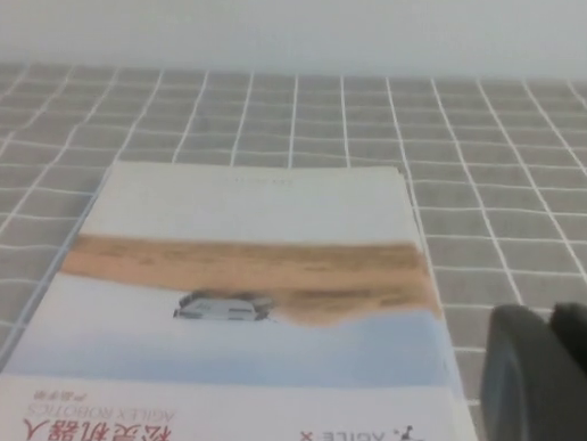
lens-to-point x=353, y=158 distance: 57.3 centimeters
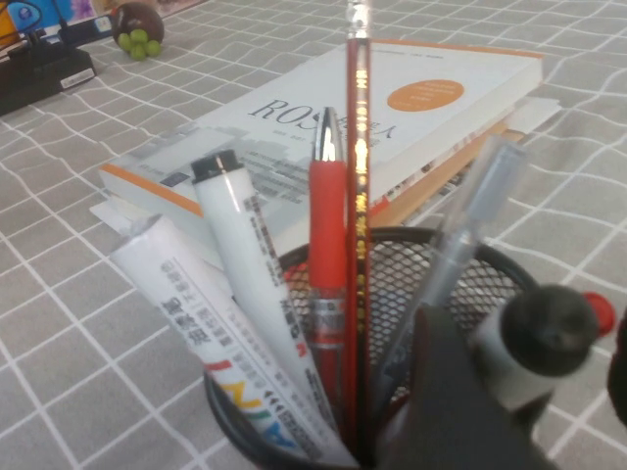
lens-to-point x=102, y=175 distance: 41.4 centimeters
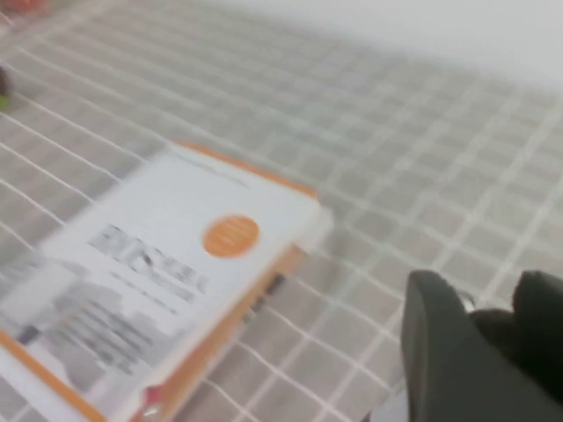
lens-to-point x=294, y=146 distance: 60.8 centimeters
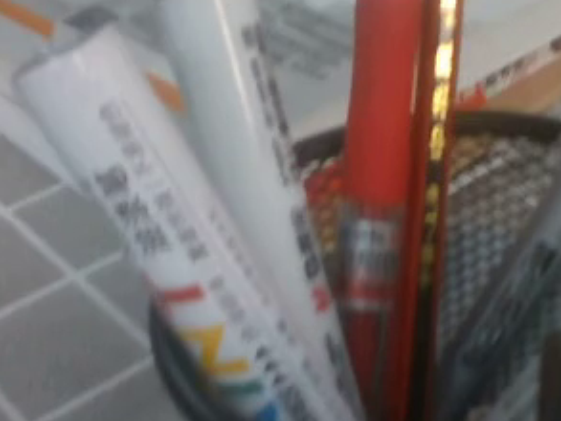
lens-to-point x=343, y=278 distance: 19.7 centimeters
